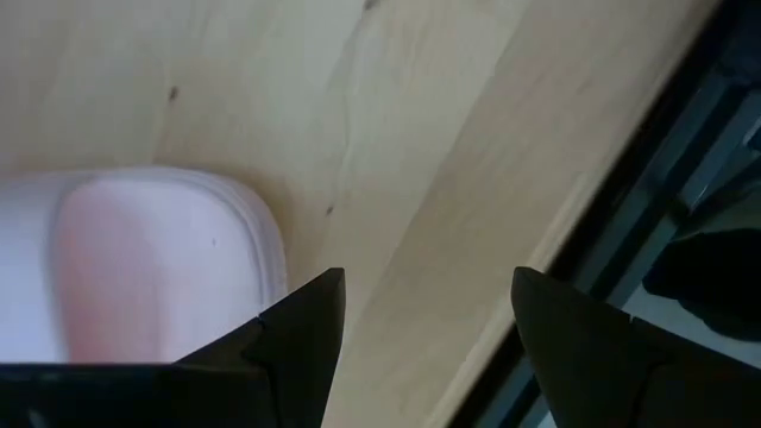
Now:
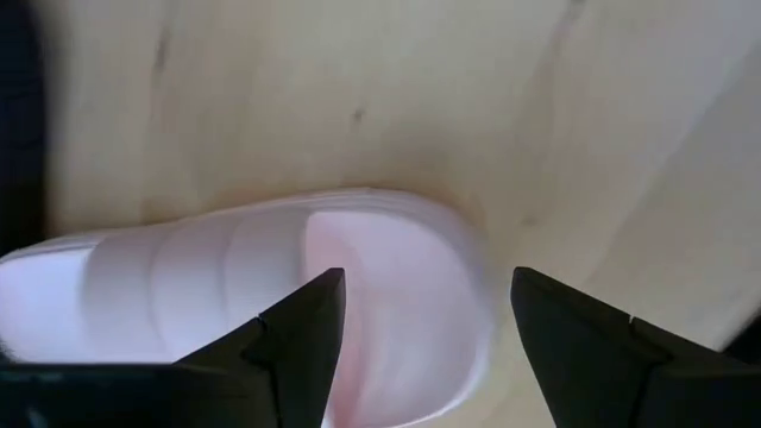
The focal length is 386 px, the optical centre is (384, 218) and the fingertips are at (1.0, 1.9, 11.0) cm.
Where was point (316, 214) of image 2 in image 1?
[102, 181]
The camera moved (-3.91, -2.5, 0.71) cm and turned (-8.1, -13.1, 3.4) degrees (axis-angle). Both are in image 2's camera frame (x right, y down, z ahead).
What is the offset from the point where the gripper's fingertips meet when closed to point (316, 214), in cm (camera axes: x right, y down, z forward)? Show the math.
Match in image 1: (102, 181)
Lens distortion: small
Without the rotation = (102, 181) rotated by (8.1, 13.1, -3.4) degrees = (213, 146)
Parallax in x = 213 - 316 = -103 px
Pixels from centre = 213 - 384 = -171 px
Depth = (focal length × move right - pixels from centre × move ahead) / parallax = (386 × (-3.91) - (-171) × 0.71) / (-103) = (-1509.26 - (-121.41)) / (-103) = -1387.85 / (-103) = 13.5 cm
Right of the camera = (x - centre x) × depth / focal length = (316 - 384) × 13.5 / 386 = -2.4 cm
Down from the camera = (y - centre y) × depth / focal length = (214 - 218) × 13.5 / 386 = -0.1 cm
Offset = (right, down, depth) - fingertips = (-2.4, -0.1, 13.5) - (1.0, 1.9, 11.0) = (-3.4, -2.0, 2.5) cm
Would the fingertips close on that exact spot? no
